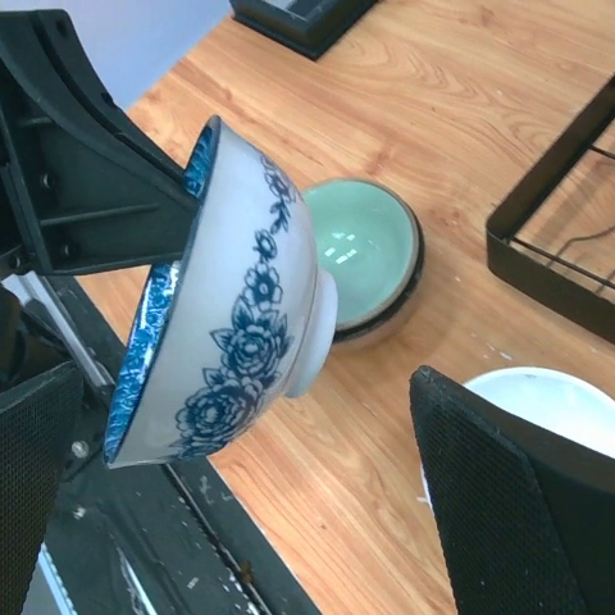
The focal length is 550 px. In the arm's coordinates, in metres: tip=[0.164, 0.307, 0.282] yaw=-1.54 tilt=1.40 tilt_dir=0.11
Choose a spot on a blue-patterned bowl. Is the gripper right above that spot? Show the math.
Blue-patterned bowl: at (236, 313)
Going straight down, the gripper lands at: (244, 376)
Error right in the picture ≈ 0.006 m
Error up in the picture ≈ 0.009 m
Picture right, in the arm's axes = (cos(yaw), sin(yaw)) = (cos(-1.54), sin(-1.54)) = (0.031, -1.000)
Picture up, in the arm's axes = (-sin(yaw), cos(yaw)) = (1.000, 0.031)
Move = error right × picture right + error up × picture up = 0.006 × (0.031, -1.000) + 0.009 × (1.000, 0.031) = (0.009, -0.006) m
New position = tip + move = (0.164, 0.307) + (0.009, -0.006) = (0.173, 0.301) m
Distance to move = √(0.009² + (-0.006)²) = 0.011 m
Lined up (within 0.02 m)? 0.011 < 0.02, so yes
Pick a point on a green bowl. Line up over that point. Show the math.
Green bowl: at (368, 233)
Going straight down, the gripper lands at: (244, 376)
Error right in the picture ≈ 0.002 m
Error up in the picture ≈ 0.193 m
Picture right, in the arm's axes = (cos(yaw), sin(yaw)) = (cos(-1.54), sin(-1.54)) = (0.031, -1.000)
Picture up, in the arm's axes = (-sin(yaw), cos(yaw)) = (1.000, 0.031)
Move = error right × picture right + error up × picture up = 0.002 × (0.031, -1.000) + 0.193 × (1.000, 0.031) = (0.193, 0.004) m
New position = tip + move = (0.164, 0.307) + (0.193, 0.004) = (0.357, 0.311) m
Distance to move = √(0.193² + 0.004²) = 0.193 m
Lined up to begin with (within 0.02 m)? 0.193 ≥ 0.02, so no
